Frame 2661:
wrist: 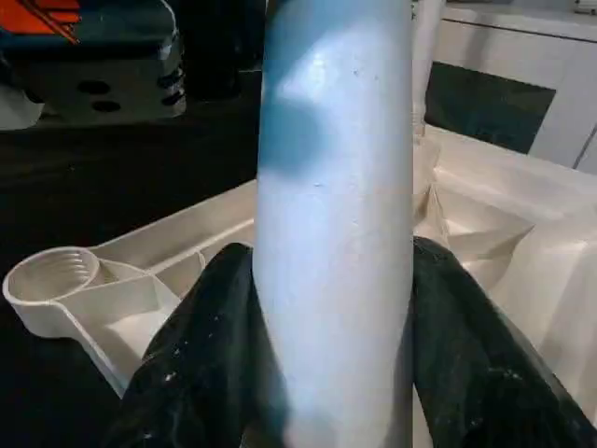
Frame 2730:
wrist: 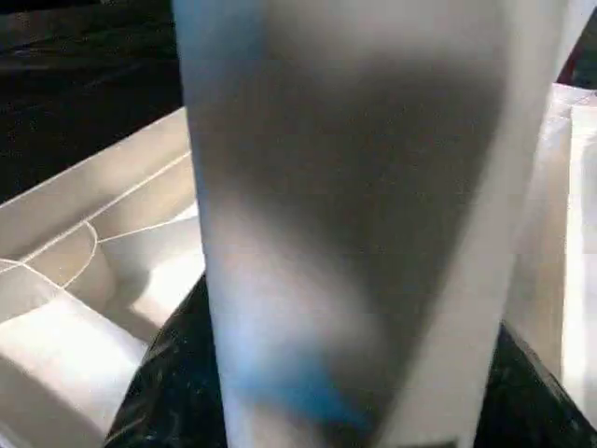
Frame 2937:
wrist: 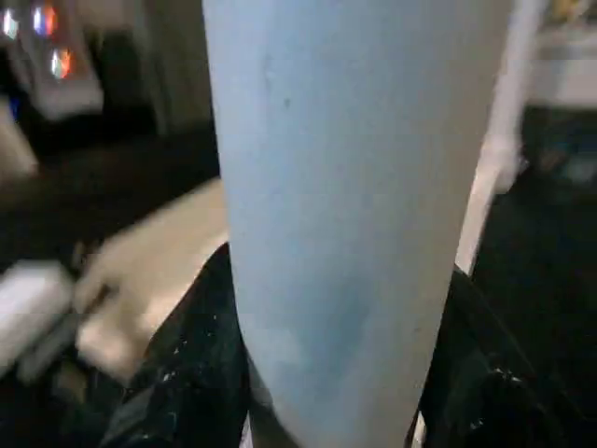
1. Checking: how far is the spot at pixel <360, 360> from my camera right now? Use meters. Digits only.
0.061
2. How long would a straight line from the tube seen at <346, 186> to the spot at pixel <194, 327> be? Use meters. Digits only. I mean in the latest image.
0.036
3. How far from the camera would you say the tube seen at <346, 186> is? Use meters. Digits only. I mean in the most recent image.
0.048
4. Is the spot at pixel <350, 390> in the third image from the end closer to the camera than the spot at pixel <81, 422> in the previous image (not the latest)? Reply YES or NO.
YES
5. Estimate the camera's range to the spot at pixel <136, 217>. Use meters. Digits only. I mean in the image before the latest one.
0.270
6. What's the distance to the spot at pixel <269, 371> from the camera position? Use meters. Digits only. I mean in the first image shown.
0.082
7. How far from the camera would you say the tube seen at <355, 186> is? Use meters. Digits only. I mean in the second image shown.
0.050
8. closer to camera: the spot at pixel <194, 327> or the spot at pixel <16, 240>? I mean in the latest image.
spot at pixel <194, 327>
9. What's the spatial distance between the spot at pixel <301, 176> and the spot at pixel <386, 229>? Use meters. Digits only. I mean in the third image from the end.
0.023
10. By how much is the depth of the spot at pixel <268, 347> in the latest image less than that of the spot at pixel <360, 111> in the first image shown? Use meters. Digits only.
0.021
